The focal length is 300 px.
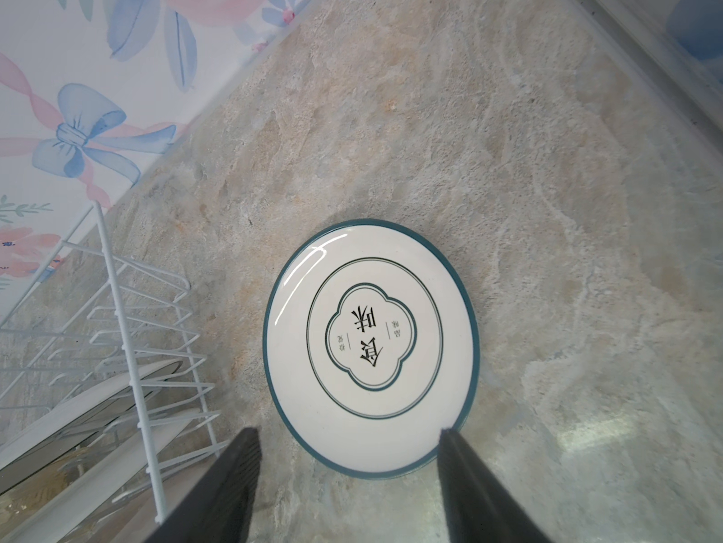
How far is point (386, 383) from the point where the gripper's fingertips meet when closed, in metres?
0.141

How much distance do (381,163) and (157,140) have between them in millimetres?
348

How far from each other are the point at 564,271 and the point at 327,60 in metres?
0.277

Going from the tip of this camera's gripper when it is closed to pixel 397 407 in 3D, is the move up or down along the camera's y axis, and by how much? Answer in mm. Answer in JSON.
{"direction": "down", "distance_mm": 42}

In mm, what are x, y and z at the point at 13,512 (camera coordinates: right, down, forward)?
(-319, 207, 262)

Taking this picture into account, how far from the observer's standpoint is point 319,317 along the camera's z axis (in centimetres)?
26.3

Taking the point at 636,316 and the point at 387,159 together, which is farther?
the point at 387,159

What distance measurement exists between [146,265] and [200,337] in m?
0.134

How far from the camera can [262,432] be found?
27.9cm

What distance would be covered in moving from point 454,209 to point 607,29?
147 mm

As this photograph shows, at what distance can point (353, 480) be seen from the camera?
239 mm

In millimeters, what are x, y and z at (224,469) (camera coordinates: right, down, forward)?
(-34, 46, 73)

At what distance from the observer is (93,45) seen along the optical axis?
0.301m

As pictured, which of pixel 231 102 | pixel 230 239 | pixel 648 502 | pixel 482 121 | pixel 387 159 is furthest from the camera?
pixel 231 102

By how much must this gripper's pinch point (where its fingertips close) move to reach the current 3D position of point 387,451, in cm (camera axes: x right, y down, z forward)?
(2.3, 6.5, 11.5)

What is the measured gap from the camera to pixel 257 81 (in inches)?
13.42

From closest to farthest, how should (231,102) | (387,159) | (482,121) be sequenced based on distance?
(482,121)
(387,159)
(231,102)

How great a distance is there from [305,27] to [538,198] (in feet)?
0.944

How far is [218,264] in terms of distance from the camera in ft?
1.087

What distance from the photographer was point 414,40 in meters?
0.266

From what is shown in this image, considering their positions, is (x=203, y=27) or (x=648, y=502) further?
(x=203, y=27)

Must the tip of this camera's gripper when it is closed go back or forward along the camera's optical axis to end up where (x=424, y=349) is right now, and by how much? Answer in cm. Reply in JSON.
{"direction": "forward", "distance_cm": 12.9}

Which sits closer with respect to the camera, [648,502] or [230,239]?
[648,502]

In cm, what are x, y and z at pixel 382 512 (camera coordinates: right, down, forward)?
(1.5, 16.8, 22.7)

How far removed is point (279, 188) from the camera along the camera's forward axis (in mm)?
309

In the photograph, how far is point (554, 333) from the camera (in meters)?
0.199

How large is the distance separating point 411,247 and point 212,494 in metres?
0.189
